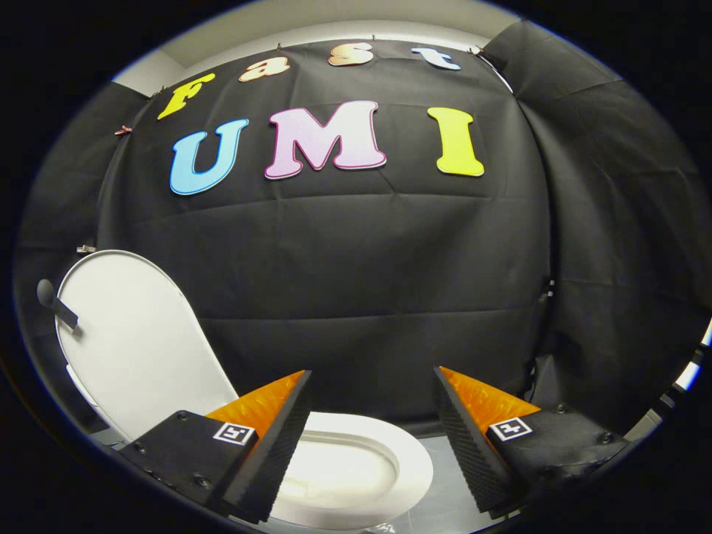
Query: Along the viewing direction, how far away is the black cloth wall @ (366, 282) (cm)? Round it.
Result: 67
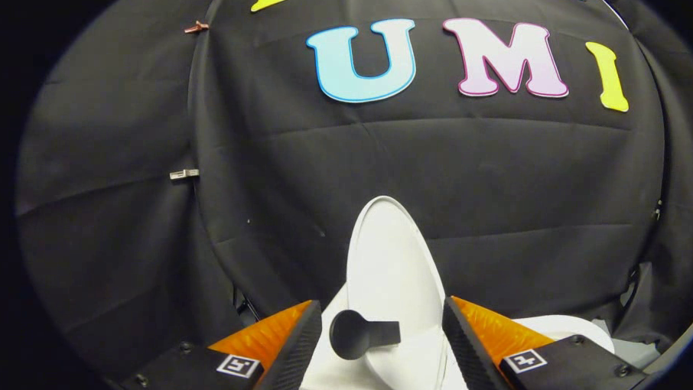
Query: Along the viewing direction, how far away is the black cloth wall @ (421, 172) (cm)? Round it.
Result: 67
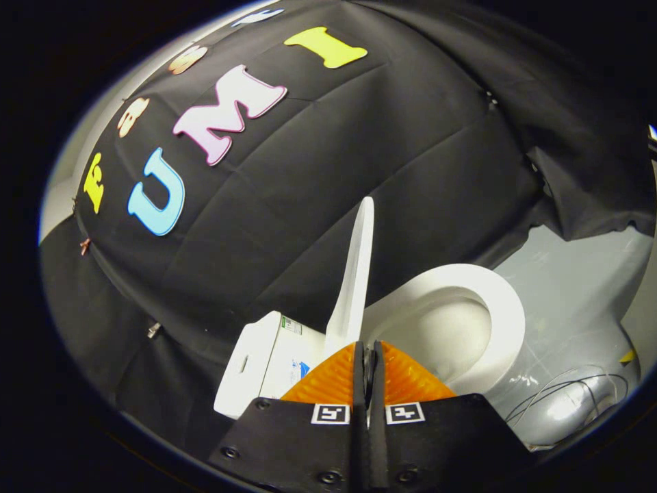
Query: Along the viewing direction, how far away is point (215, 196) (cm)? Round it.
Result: 68
